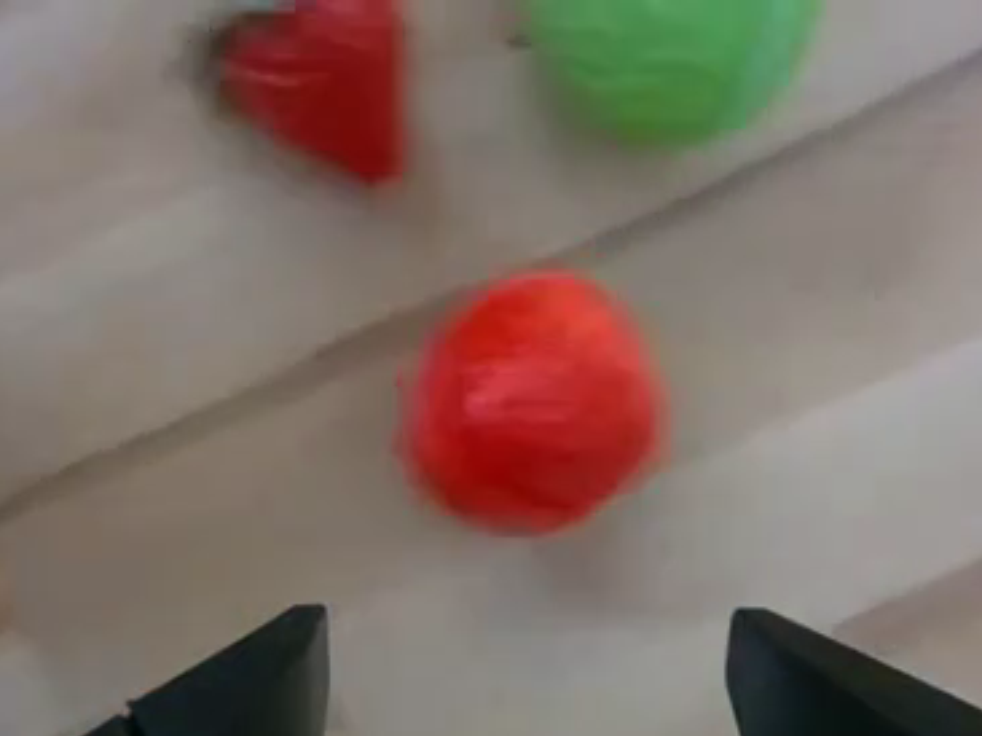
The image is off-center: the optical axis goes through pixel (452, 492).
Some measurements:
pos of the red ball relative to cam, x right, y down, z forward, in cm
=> 1.3, -1.3, 13.5
